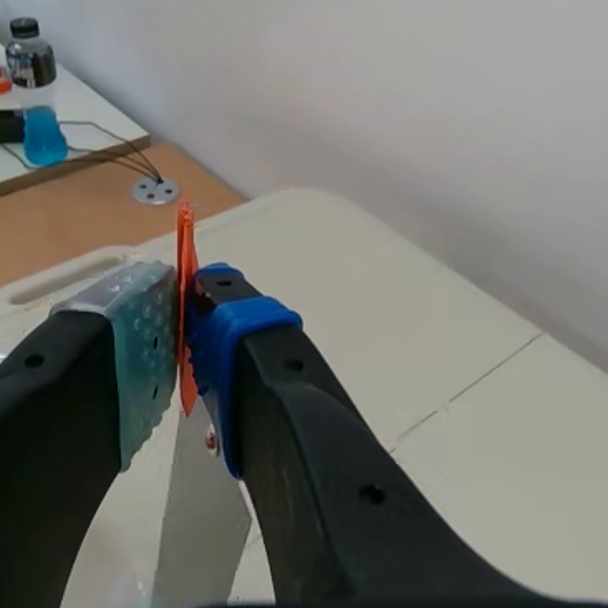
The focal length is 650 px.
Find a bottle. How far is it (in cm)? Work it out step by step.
Position in the image: (28, 53)
Edges: (24, 17), (37, 104)
Apparent span = √((37 − 24)² + (104 − 17)²) = 88 px
Physical span ≈ 12.9 cm
Depth = focal length × physical span / apparent span = 650 × 12.9 / 88 = 95.3 cm
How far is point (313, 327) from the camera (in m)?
0.506
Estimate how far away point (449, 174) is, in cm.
69.5
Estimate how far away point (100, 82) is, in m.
1.263
